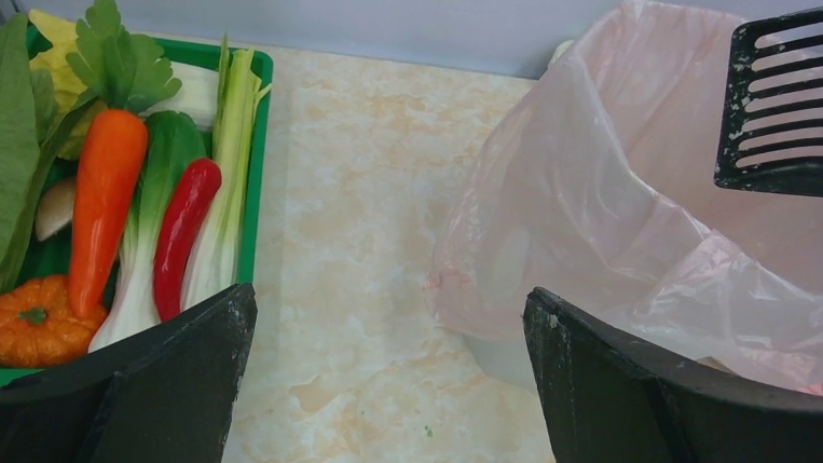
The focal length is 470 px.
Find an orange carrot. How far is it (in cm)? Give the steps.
Position in the image: (115, 144)
Opposite edges: (70, 304), (125, 110)
Size in pixels = sqrt((125 - 70)^2 + (304 - 110)^2) = 202 px
True size ≈ 16.1 cm
Distance from the camera = focal length * true size / size in pixels = 470 * 16.1 / 202 = 37.5 cm
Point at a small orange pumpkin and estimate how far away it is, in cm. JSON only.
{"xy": [36, 336], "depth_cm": 32.9}
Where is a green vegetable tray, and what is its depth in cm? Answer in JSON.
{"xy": [49, 254], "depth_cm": 39.7}
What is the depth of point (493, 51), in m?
0.67
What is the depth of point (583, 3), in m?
0.62
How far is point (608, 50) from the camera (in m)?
0.29
